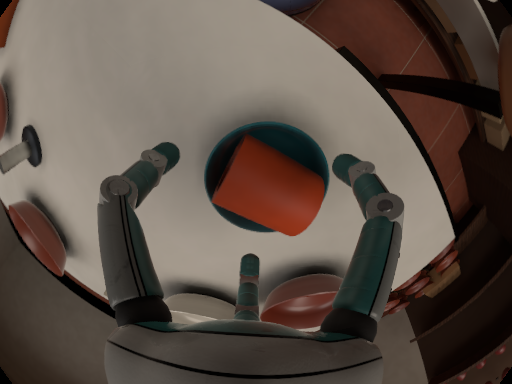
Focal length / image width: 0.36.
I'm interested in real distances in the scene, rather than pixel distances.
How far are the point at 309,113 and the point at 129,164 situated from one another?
241 mm

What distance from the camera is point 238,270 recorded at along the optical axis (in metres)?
0.33

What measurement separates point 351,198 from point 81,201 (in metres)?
0.48

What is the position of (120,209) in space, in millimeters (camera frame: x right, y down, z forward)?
(-50, 6, 56)

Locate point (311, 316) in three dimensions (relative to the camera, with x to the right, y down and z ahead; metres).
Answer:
(0.133, 0.298, 0.365)

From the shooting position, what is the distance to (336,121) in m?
0.18

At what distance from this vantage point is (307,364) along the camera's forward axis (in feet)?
0.07

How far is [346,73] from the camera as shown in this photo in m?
0.16

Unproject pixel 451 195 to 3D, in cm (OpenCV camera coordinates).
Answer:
(193.5, 3.5, 111.9)

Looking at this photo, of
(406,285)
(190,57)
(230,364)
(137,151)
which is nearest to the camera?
(230,364)

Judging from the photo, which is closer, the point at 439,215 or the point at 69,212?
the point at 439,215

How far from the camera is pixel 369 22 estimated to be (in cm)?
57.2

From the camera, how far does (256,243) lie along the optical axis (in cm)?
28.6

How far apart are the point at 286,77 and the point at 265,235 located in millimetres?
215

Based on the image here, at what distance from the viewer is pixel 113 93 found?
0.17m

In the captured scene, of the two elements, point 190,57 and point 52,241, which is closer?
point 190,57

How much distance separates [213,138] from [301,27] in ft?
0.52

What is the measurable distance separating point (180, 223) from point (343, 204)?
244mm

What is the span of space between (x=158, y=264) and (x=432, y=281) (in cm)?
213.9

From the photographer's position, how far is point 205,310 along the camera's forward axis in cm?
30.5

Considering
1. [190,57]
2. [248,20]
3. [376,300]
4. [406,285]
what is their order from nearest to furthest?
1. [376,300]
2. [248,20]
3. [190,57]
4. [406,285]

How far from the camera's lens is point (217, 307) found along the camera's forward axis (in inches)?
12.79

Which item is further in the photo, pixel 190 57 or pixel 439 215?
pixel 439 215
